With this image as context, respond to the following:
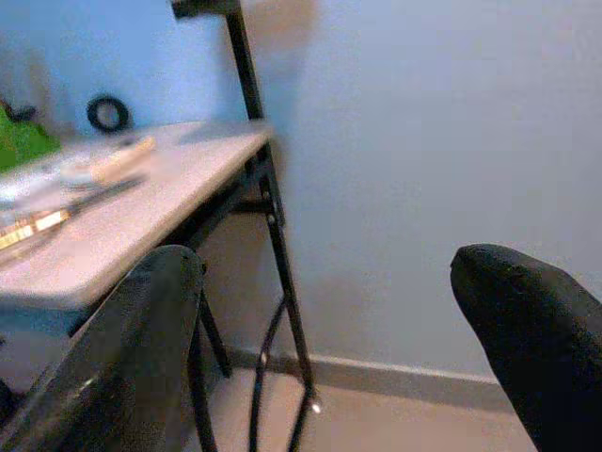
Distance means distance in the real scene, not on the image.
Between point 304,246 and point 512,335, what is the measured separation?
0.681 m

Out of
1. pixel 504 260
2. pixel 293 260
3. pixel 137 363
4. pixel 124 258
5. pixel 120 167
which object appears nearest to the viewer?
pixel 137 363

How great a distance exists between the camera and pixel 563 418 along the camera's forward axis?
65mm

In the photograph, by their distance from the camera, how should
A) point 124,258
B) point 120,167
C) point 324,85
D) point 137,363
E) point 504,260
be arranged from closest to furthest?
point 137,363 → point 504,260 → point 124,258 → point 120,167 → point 324,85

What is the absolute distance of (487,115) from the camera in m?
0.544

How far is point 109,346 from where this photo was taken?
0.059 meters

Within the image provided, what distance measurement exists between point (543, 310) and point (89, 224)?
1.163 feet

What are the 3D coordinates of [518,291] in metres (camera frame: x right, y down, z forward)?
(0.042, 0.014, 0.074)

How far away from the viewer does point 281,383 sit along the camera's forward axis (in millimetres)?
901

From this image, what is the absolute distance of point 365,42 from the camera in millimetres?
531

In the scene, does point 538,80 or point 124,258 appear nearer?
point 124,258

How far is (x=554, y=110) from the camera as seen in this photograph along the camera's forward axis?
0.518 m

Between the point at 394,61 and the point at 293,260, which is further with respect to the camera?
the point at 293,260

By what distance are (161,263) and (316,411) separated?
3.155 feet

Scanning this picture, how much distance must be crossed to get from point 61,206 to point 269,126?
0.277 m

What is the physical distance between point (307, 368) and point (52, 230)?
676 mm

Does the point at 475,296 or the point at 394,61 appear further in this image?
the point at 394,61

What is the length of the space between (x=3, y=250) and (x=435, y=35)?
1.772ft

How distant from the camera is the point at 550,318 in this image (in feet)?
0.217

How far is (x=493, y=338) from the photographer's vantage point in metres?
0.083

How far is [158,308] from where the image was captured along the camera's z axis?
70 mm

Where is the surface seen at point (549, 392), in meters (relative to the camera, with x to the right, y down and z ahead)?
(0.044, 0.030, 0.067)

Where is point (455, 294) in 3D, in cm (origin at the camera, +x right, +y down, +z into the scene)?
(4.0, 1.9, 10.0)
